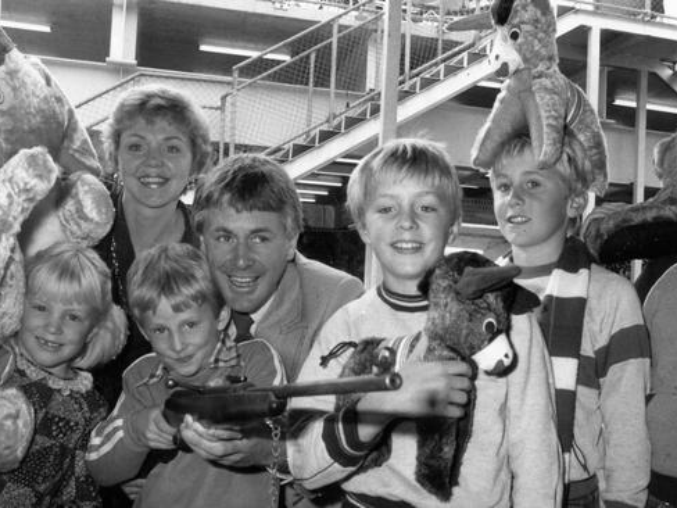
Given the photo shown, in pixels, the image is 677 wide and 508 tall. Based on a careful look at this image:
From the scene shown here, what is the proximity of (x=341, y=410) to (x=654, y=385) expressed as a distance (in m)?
0.94

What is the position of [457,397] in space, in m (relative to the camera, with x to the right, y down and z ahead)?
(0.22, 0.27, 1.45)

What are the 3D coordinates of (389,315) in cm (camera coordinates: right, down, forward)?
(12, 14, 178)

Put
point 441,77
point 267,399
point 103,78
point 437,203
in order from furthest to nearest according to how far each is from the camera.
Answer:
point 103,78, point 441,77, point 437,203, point 267,399

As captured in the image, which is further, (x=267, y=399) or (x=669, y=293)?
(x=669, y=293)

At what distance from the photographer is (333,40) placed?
360 inches

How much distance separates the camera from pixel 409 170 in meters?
1.81

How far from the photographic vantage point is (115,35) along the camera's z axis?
12.7 meters

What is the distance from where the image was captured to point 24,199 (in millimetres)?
1729

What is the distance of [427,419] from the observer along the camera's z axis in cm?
154

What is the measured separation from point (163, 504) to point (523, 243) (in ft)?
3.81

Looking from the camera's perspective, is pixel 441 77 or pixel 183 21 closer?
pixel 441 77

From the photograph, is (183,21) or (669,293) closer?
(669,293)

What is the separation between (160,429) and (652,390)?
1260mm

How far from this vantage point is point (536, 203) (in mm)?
2099

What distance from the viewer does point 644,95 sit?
37.5ft

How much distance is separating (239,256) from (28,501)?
790mm

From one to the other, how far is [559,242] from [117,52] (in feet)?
38.6

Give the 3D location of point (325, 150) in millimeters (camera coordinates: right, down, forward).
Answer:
(-163, -1288, 9754)

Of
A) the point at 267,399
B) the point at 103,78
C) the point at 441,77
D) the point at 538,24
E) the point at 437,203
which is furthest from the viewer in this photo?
the point at 103,78

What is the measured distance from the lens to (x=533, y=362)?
5.46 feet

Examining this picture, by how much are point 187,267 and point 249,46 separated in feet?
43.0

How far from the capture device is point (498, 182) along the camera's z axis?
2173mm
